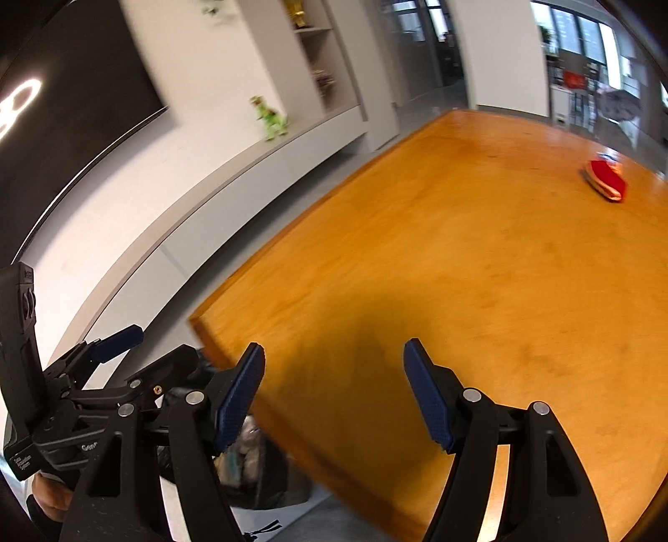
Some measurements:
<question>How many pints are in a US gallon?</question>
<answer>There are 8 pints in a US gallon.</answer>
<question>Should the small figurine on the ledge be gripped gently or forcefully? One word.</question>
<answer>Gently</answer>
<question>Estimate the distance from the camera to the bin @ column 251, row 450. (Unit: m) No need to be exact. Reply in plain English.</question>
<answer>Roughly 0.48 m from the viewpoint.</answer>
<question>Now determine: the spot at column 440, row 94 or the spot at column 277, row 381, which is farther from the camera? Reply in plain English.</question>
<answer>The spot at column 440, row 94 is the farther one.</answer>
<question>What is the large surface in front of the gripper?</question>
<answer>It is a smooth wooden tabletop.</answer>
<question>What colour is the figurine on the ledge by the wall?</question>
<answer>The figurine is green.</answer>
